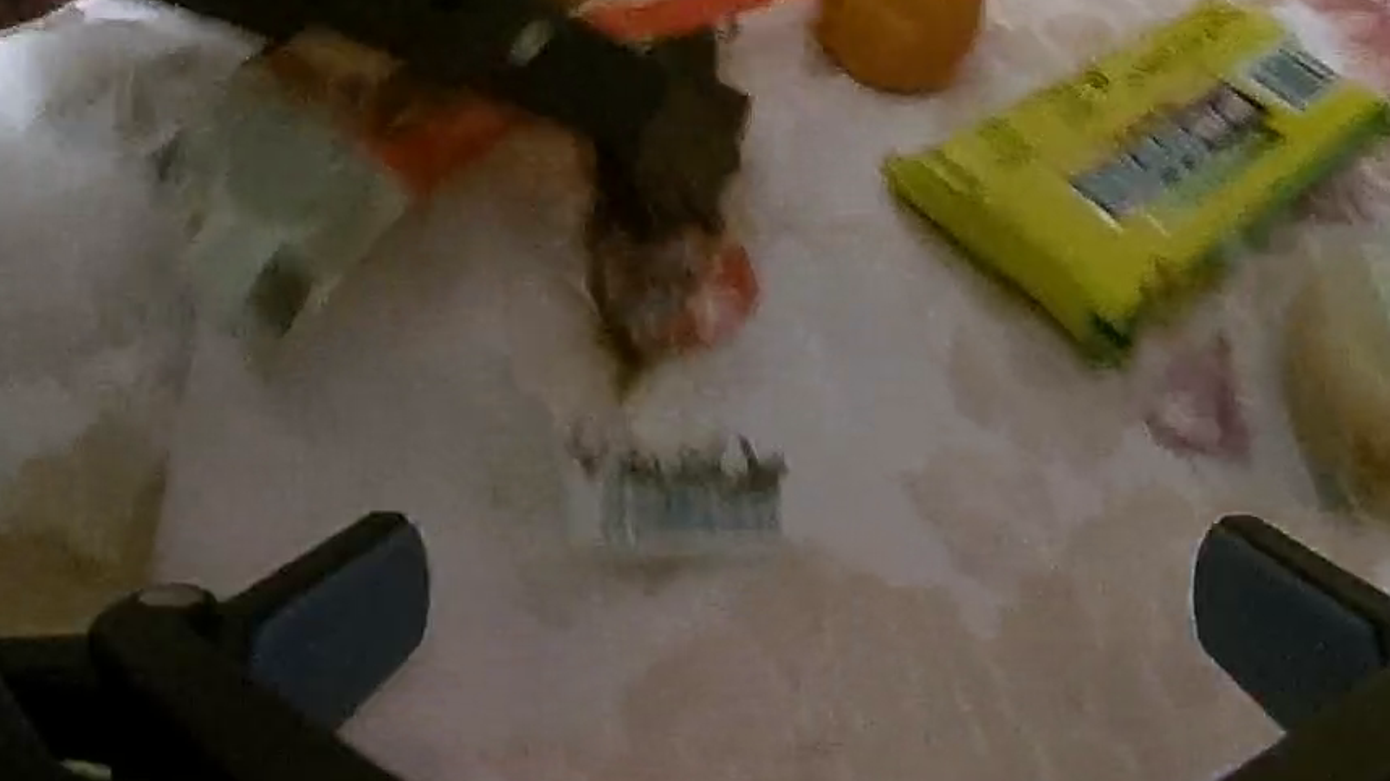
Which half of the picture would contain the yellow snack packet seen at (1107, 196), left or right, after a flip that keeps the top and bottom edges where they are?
Left.
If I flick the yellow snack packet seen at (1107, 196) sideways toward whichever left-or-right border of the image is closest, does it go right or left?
Right.
